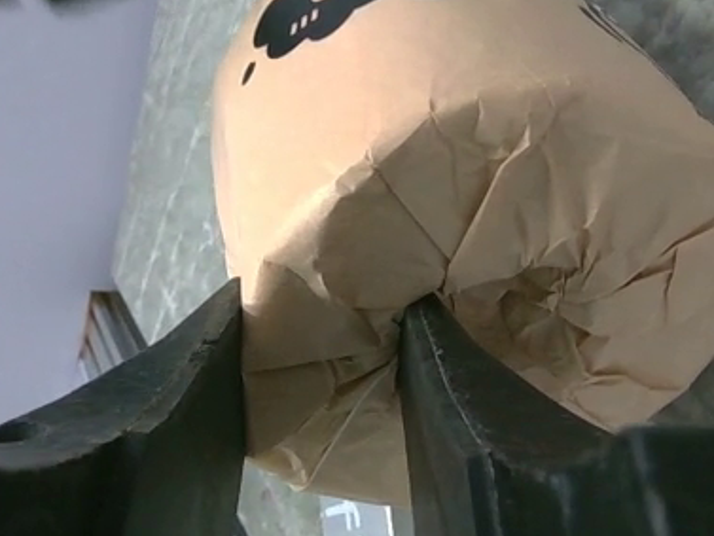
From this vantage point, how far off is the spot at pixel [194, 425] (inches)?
3.5 in
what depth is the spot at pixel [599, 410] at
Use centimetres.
14.7 cm
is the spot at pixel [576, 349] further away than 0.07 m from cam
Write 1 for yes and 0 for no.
1
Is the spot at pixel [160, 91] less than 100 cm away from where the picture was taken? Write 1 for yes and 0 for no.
1
